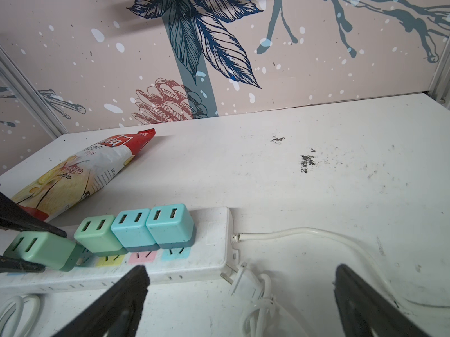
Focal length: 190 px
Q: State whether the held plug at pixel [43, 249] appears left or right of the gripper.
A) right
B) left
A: B) left
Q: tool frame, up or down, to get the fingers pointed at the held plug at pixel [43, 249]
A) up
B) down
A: B) down
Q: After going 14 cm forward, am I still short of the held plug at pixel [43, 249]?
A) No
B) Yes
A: A) No
